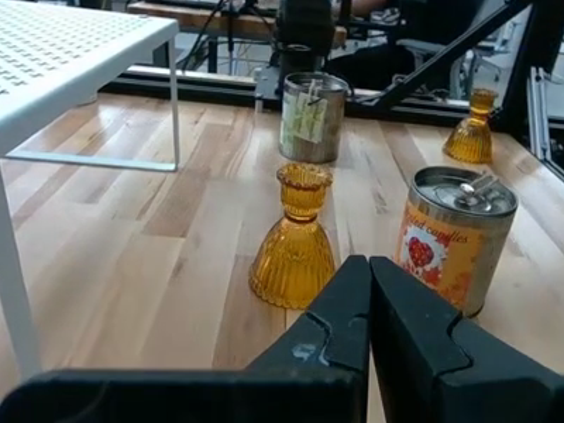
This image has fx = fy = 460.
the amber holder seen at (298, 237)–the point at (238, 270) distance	0.066 m
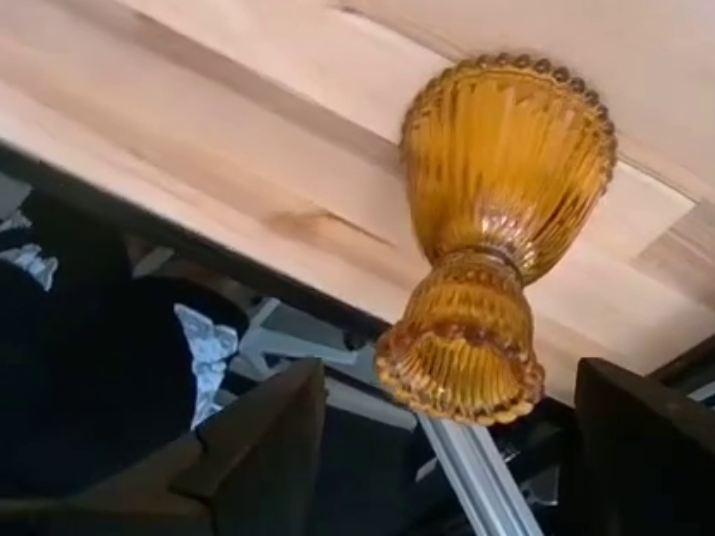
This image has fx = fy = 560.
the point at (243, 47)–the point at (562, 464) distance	0.235 m
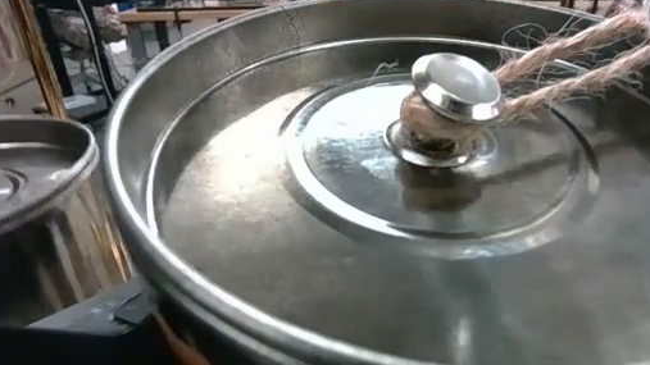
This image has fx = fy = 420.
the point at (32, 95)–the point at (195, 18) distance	2.158 m
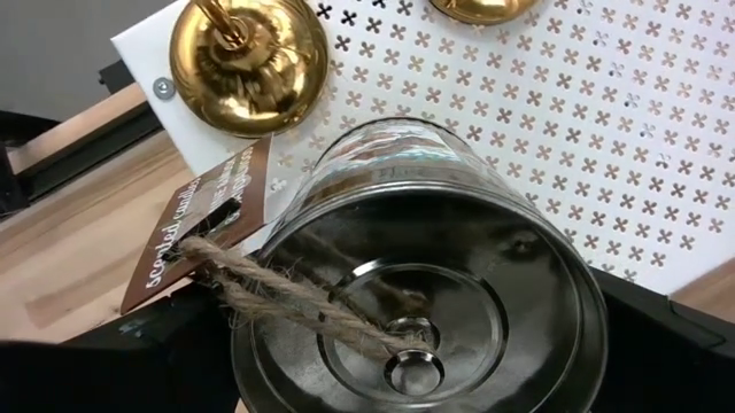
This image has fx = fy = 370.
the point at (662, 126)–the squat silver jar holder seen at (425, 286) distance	0.176 m
